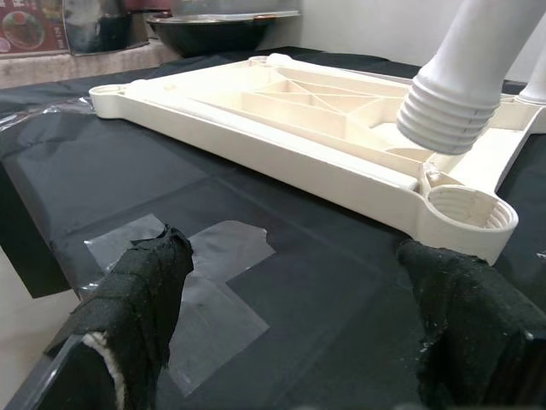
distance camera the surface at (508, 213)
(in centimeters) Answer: 21.1cm
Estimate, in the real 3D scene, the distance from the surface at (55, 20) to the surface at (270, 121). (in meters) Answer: 0.838m
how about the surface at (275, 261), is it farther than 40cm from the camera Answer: no
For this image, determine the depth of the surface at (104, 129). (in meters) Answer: 0.435m
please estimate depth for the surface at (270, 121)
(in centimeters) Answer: 36.7cm
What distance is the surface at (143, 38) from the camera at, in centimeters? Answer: 103.2cm
